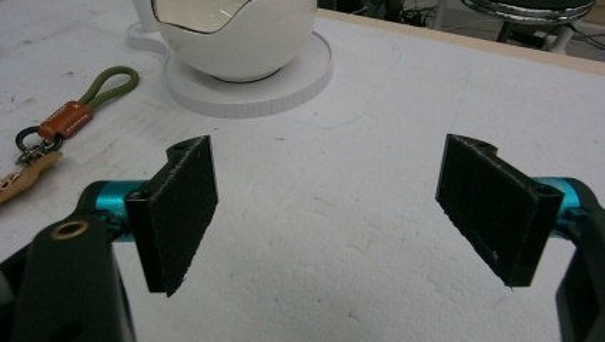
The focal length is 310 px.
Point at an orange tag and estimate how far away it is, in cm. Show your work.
Location: (72, 116)
Endpoints: (44, 139), (85, 106)
Size in pixels = sqrt((85 - 44)^2 + (139 - 106)^2) = 53 px
Physical size ≈ 4.0 cm
Distance from the camera = focal length * physical size / size in pixels = 310 * 4.0 / 53 = 23.4 cm
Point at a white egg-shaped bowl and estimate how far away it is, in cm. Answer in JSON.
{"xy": [236, 39], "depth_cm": 22.1}
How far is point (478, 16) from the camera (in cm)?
191.8
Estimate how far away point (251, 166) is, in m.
0.23
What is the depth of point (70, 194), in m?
0.21
